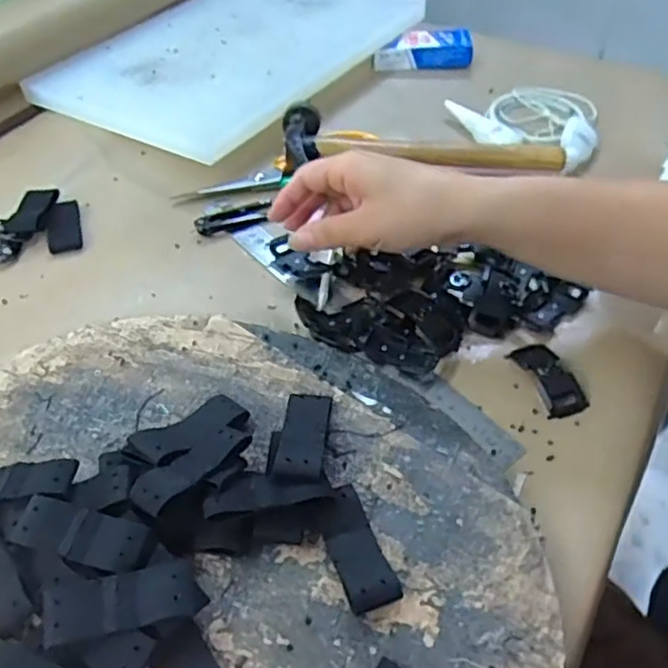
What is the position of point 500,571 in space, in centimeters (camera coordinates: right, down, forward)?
(8.2, 11.7, 32.0)

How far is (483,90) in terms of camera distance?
2.304ft

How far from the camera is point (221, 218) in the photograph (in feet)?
1.757

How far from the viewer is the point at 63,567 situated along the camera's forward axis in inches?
11.74

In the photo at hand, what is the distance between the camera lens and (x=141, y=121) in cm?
61.0

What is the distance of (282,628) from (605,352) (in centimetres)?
27.4

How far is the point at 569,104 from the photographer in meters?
0.658

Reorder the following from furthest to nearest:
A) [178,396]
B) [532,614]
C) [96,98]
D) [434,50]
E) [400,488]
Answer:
[434,50] > [96,98] > [178,396] > [400,488] > [532,614]

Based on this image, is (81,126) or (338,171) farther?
(81,126)

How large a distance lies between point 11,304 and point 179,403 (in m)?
0.181

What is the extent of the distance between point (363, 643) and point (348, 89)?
24.41 inches

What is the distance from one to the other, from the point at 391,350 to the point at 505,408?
0.265 feet

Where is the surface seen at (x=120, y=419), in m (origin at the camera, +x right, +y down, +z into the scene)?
(-0.127, 0.051, 0.384)

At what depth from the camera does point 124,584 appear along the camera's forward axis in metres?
0.287

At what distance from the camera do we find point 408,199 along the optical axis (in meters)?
0.403

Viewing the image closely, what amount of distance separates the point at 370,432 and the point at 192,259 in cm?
21.9

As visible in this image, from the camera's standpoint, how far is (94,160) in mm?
607

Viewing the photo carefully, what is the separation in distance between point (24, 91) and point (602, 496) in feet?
2.193

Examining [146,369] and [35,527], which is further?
[146,369]

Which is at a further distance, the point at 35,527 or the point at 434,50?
the point at 434,50

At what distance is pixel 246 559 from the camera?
323mm

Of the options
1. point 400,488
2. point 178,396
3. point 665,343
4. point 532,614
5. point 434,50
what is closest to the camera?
point 532,614

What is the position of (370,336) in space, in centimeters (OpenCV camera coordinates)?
(2.4, 0.2, 44.1)
